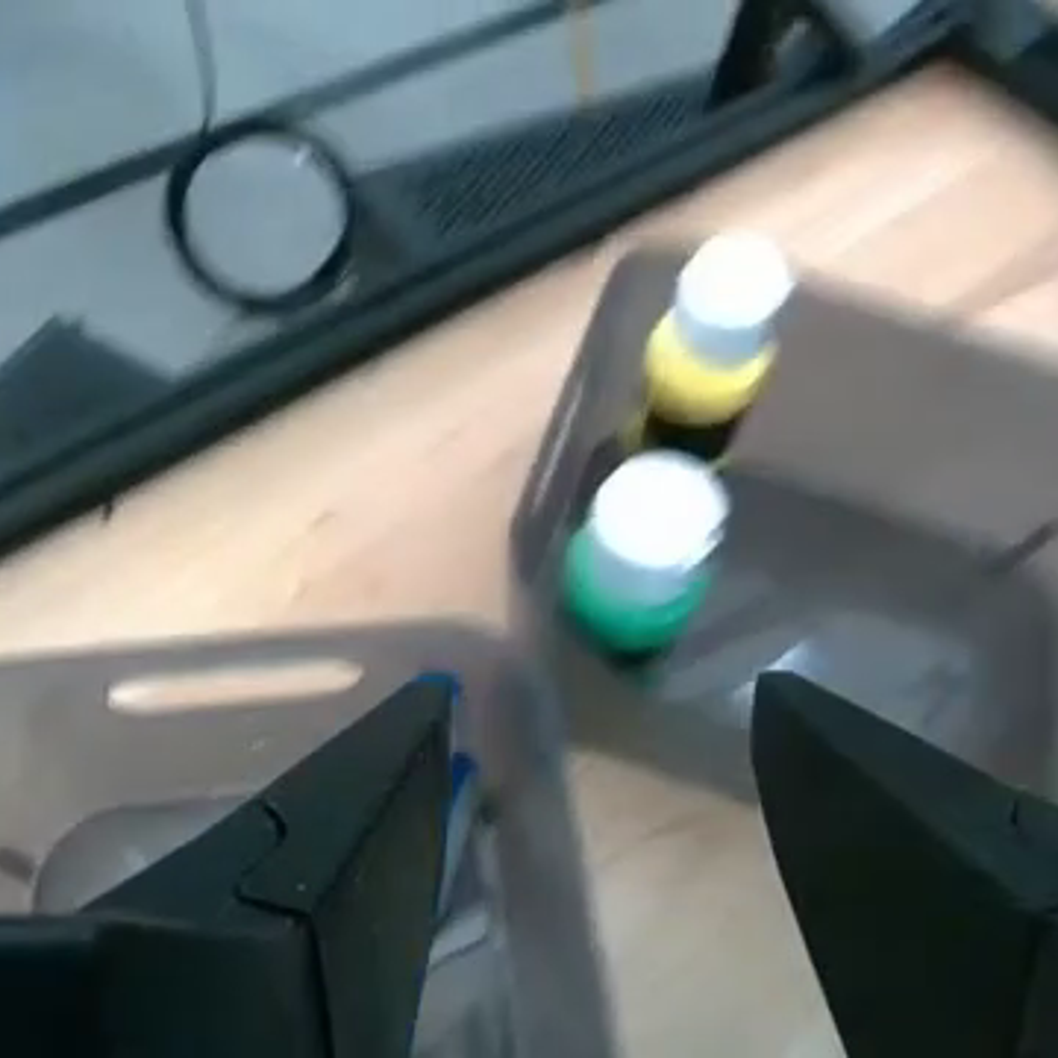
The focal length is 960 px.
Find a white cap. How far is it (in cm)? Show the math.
Pixel: (739, 274)
Edges: (680, 273), (774, 315)
Span in the image = √((774 − 680)² + (315 − 273)²) = 103 px
Physical span ≈ 2.7 cm
Distance = focal length × physical span ÷ span in the image = 960 × 2.7 ÷ 103 = 25.2 cm
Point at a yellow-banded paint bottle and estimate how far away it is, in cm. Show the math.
Pixel: (712, 339)
Edges: (652, 333), (772, 363)
Span in the image = √((772 − 652)² + (363 − 333)²) = 124 px
Physical span ≈ 3.4 cm
Distance = focal length × physical span ÷ span in the image = 960 × 3.4 ÷ 124 = 26.3 cm
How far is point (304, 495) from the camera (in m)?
0.323
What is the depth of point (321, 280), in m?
1.451
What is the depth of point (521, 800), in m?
0.218
